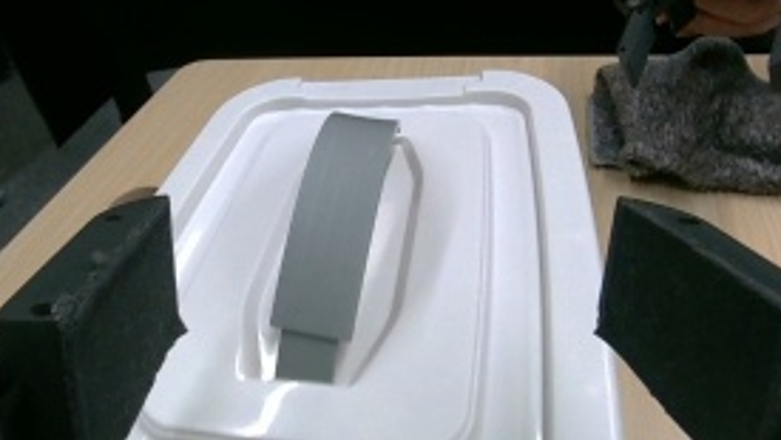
Any idea how wide the handle at (336,205) is? -> Just about 1 inch.
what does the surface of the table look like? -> it has a light wood-grain look.
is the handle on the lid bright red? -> no, it's grey
How far into the scene is the handle at (336,205), counting from the camera? -> I'd say 7 inches.
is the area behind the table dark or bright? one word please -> dark
